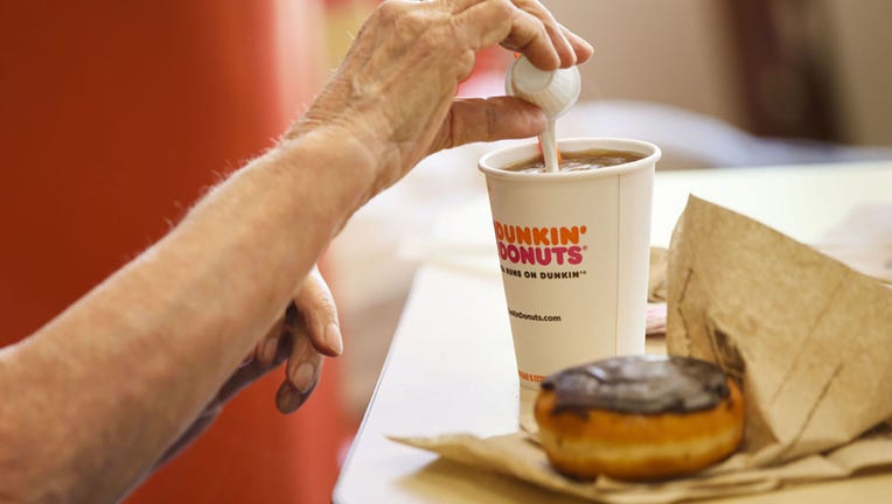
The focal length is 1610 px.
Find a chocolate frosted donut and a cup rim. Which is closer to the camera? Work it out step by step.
Chocolate frosted donut: at (640, 417), depth ≈ 64.7 cm
Cup rim: at (569, 146), depth ≈ 83.7 cm
Comparison: 64.7 < 83.7
Closer to the camera: chocolate frosted donut
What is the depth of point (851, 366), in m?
0.699
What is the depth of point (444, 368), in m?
0.848
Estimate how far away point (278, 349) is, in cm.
85.8
